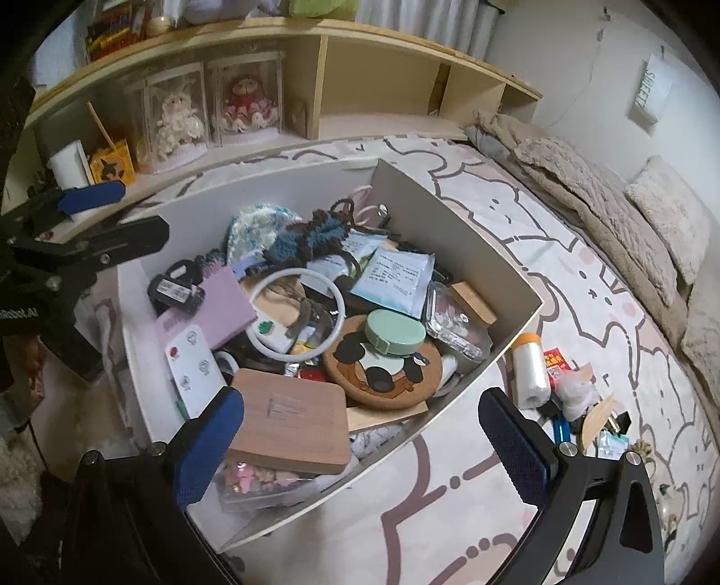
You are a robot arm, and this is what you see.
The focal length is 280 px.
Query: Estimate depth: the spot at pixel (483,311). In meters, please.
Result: 0.256 m
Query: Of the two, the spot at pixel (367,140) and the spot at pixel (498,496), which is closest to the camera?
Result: the spot at pixel (498,496)
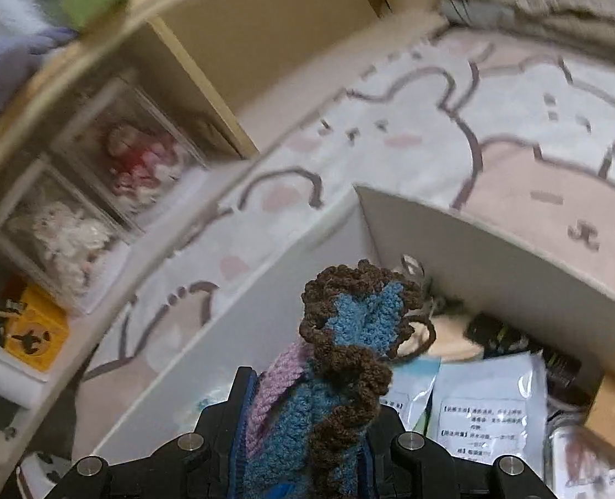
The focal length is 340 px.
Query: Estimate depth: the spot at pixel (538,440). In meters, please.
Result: 0.113 m
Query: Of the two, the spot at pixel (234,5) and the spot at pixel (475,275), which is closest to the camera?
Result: the spot at pixel (475,275)
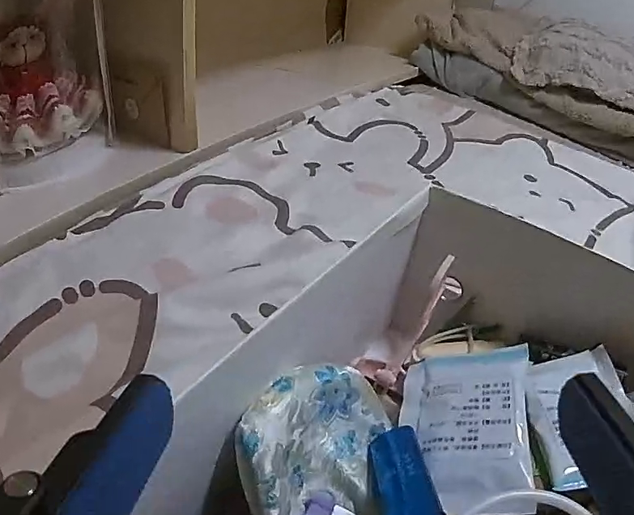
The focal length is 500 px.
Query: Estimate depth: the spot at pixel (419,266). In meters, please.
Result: 0.321 m
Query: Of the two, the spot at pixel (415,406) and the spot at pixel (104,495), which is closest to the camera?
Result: the spot at pixel (104,495)
